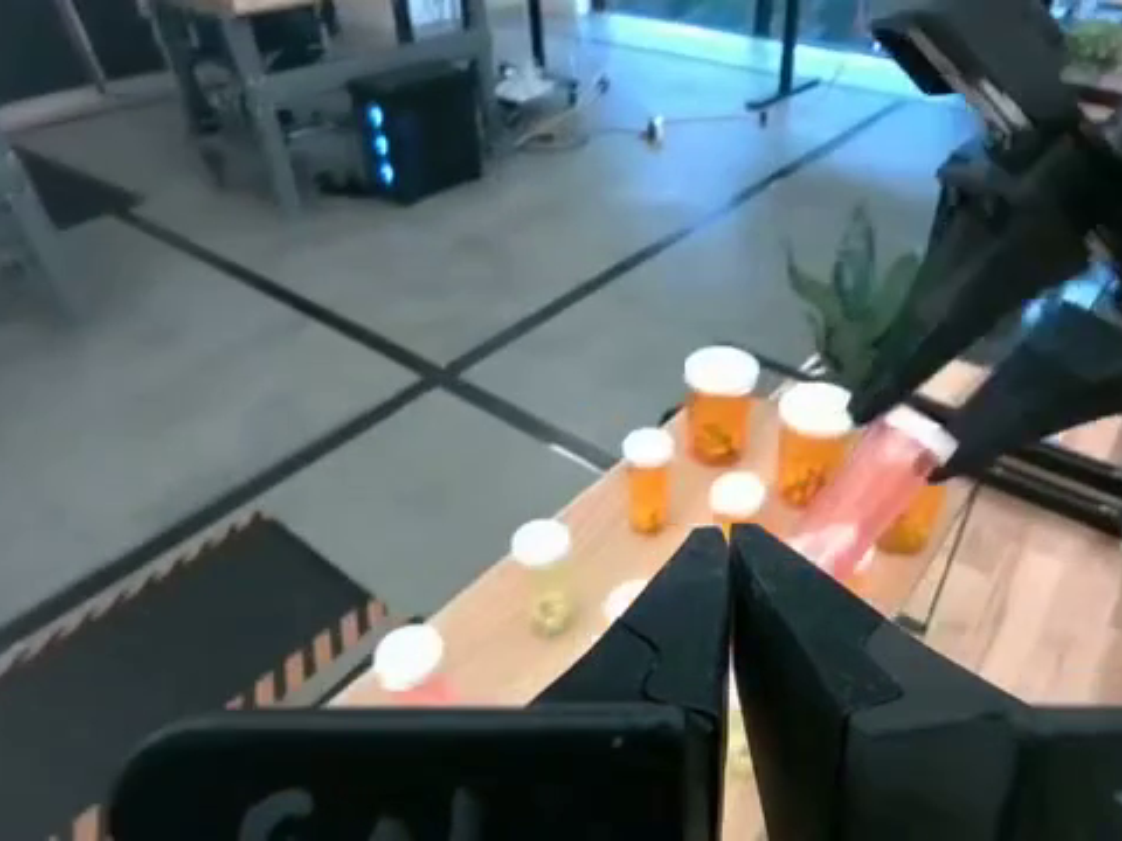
> Do you know how wide the white cap at x=410, y=650 is? Answer in cm. Reply in plain English.
Probably around 2.8 cm.
> How far are the white cap at x=410, y=650 and the pink bottle at x=905, y=447 from each other? Answer in cm. Reply in plain English.
Approximately 21.4 cm.
> Which has the larger distance to the camera, the pink bottle at x=905, y=447 or the white cap at x=410, y=650? Reply in plain English.
The white cap is the farther one.
